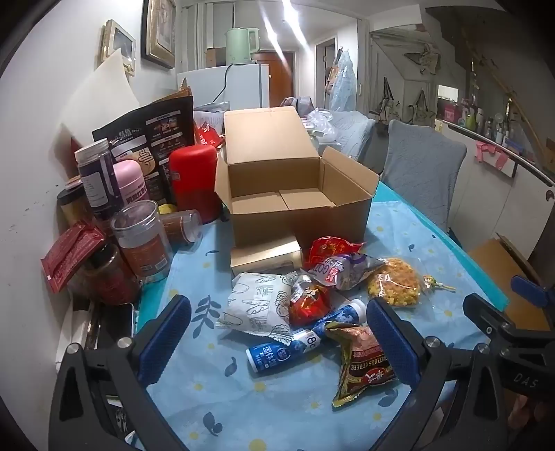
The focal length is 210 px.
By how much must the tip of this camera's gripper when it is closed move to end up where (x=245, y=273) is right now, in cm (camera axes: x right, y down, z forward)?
(-4.0, 1.5, 14.6)

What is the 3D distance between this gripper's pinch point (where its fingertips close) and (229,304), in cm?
11.7

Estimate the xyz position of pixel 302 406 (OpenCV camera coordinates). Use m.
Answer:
(0.027, 0.175, 0.165)

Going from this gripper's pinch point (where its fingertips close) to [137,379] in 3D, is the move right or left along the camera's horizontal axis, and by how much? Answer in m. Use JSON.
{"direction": "left", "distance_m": 0.042}

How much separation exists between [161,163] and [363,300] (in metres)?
0.482

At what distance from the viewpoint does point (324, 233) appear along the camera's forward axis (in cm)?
33.8

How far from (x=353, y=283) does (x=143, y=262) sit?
1.010 ft

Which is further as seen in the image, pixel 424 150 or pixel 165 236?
pixel 424 150

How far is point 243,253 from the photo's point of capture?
30.5 centimetres

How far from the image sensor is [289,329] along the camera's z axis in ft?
0.705

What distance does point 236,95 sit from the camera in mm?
966

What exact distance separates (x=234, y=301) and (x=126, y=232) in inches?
7.10

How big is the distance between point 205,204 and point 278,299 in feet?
0.879

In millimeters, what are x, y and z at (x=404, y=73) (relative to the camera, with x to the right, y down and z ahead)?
(1443, -1818, 1530)

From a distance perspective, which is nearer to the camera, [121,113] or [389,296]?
[389,296]

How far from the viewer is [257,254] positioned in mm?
301

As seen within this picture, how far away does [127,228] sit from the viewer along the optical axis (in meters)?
0.241

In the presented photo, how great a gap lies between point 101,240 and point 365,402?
37.3 cm

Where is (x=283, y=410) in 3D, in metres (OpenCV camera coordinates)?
(0.007, 0.177, 0.162)

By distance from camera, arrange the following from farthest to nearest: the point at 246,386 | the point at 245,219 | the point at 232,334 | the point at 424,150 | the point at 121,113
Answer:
the point at 424,150 > the point at 121,113 > the point at 245,219 > the point at 232,334 > the point at 246,386

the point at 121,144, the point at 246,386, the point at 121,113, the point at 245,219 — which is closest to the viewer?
the point at 246,386

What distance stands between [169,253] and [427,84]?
3.049 m

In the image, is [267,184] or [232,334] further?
[267,184]

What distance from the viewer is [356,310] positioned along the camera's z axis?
8.95 inches

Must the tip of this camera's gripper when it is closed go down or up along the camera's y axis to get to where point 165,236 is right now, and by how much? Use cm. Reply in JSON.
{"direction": "up", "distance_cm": 3.2}

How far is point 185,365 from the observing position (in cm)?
19.8

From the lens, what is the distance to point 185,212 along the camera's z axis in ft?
1.161
